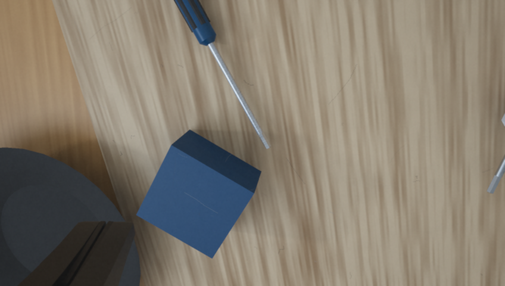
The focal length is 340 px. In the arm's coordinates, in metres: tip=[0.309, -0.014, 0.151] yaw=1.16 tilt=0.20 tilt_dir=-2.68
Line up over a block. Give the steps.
Block: pixel (199, 193)
Spot straight below the gripper: (202, 133)
Offset right in the image ≈ 0.007 m
Offset up in the image ≈ -0.025 m
Image right, in the arm's axes = (cos(yaw), sin(yaw)) = (cos(1.16), sin(1.16)) = (0.399, 0.917)
Image up, in the arm's axes = (-sin(yaw), cos(yaw)) = (-0.917, 0.399)
Move = offset right × image right + offset up × image up = 0.007 × (0.399, 0.917) + (-0.025) × (-0.917, 0.399) = (0.026, -0.004) m
Target = tip + move = (0.309, -0.014) + (0.026, -0.004) = (0.335, -0.018) m
Distance to move = √(0.026² + (-0.004)²) = 0.026 m
Already lined up (within 0.02 m)? 0.026 ≥ 0.02, so no
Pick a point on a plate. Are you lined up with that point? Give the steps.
Plate: pixel (47, 213)
Spot straight below the gripper: (202, 133)
Offset right in the image ≈ -0.116 m
Offset up in the image ≈ -0.065 m
Image right, in the arm's axes = (cos(yaw), sin(yaw)) = (cos(1.16), sin(1.16)) = (0.399, 0.917)
Image up, in the arm's axes = (-sin(yaw), cos(yaw)) = (-0.917, 0.399)
Move = offset right × image right + offset up × image up = -0.116 × (0.399, 0.917) + (-0.065) × (-0.917, 0.399) = (0.013, -0.132) m
Target = tip + move = (0.309, -0.014) + (0.013, -0.132) = (0.322, -0.146) m
Distance to move = √(0.013² + (-0.132)²) = 0.133 m
Lined up (within 0.02 m)? 0.133 ≥ 0.02, so no
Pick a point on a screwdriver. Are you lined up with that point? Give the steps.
Screwdriver: pixel (208, 39)
Spot straight below the gripper: (202, 133)
Offset right in the image ≈ 0.008 m
Offset up in the image ≈ 0.056 m
Image right, in the arm's axes = (cos(yaw), sin(yaw)) = (cos(1.16), sin(1.16)) = (0.399, 0.917)
Image up, in the arm's axes = (-sin(yaw), cos(yaw)) = (-0.917, 0.399)
Move = offset right × image right + offset up × image up = 0.008 × (0.399, 0.917) + 0.056 × (-0.917, 0.399) = (-0.048, 0.030) m
Target = tip + move = (0.309, -0.014) + (-0.048, 0.030) = (0.261, 0.016) m
Distance to move = √((-0.048)² + 0.030²) = 0.057 m
Lined up (within 0.02 m)? 0.057 ≥ 0.02, so no
